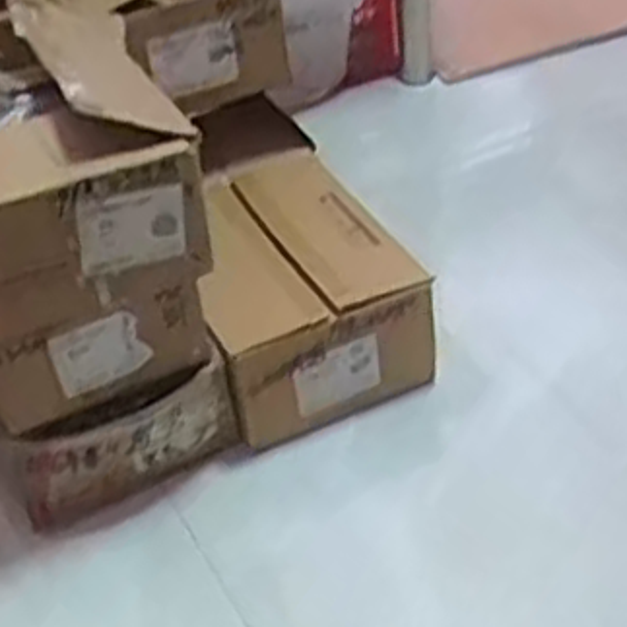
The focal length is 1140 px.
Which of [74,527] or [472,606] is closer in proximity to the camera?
[472,606]

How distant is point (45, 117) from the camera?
1005 mm

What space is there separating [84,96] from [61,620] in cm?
47.8

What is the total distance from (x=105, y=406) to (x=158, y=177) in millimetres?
235

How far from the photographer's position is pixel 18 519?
112.1 centimetres

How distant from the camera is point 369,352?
3.833 ft

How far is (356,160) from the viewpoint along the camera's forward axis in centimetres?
195.9

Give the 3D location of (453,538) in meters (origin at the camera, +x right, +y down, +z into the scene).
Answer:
(0.123, 0.199, 0.990)

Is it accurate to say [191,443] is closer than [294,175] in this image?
Yes

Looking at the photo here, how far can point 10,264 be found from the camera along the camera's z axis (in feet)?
3.067

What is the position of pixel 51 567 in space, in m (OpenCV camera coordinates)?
(-0.255, 0.248, 1.108)

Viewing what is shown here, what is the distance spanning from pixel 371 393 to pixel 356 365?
44 millimetres

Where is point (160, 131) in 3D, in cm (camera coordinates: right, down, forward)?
(-12.4, -14.8, 95.6)

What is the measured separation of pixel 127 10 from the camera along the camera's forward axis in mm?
1231

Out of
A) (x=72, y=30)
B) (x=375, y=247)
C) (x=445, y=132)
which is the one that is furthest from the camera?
(x=445, y=132)

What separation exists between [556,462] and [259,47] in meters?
0.589

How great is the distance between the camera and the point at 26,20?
112.2cm

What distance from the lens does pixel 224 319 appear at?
122.0 centimetres

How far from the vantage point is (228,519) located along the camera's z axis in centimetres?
109.1

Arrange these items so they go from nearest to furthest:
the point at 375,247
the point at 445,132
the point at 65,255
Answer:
the point at 65,255
the point at 375,247
the point at 445,132

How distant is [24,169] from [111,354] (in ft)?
0.621

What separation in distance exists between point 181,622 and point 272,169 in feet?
1.821

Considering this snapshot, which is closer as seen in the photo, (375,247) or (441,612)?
(441,612)
